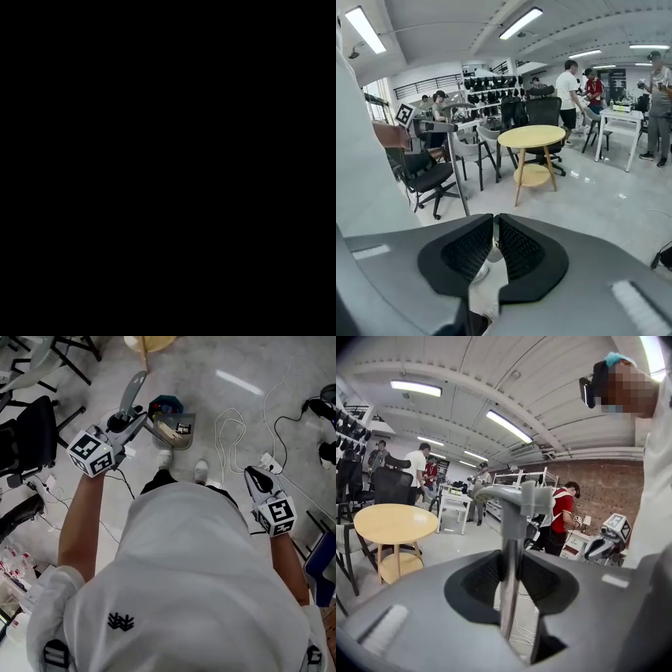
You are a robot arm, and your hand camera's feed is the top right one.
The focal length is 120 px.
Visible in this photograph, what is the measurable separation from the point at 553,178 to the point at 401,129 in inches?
50.72

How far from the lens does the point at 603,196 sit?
1077 mm

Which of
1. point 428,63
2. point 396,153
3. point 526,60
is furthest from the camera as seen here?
point 526,60

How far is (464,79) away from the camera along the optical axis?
2.431 metres

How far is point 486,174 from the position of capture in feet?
6.049

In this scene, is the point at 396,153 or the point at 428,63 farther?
the point at 428,63

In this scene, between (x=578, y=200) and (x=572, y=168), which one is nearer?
(x=578, y=200)

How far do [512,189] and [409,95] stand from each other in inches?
354.11

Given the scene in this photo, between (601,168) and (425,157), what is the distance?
2.458 m

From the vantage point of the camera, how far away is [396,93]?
495.3 centimetres

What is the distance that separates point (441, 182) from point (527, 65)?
6979mm

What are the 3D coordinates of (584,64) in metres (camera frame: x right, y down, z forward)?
(3.607, -4.393, 3.471)

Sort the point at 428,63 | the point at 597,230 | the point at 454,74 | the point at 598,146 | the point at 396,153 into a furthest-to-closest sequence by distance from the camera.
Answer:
the point at 454,74
the point at 428,63
the point at 598,146
the point at 396,153
the point at 597,230

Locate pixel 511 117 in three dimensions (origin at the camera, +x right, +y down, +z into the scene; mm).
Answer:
(176, -1095, 2400)

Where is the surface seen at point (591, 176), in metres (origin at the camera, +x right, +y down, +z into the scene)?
(1.146, 0.130, 1.378)

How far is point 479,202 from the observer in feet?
4.462

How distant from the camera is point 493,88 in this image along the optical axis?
294.4cm

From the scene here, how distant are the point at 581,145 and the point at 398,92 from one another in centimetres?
986.6

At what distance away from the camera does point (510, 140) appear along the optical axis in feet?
3.067

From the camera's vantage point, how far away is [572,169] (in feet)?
5.215

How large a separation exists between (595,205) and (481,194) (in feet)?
4.244

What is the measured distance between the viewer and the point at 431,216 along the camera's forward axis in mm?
1217

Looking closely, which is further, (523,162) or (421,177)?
(421,177)
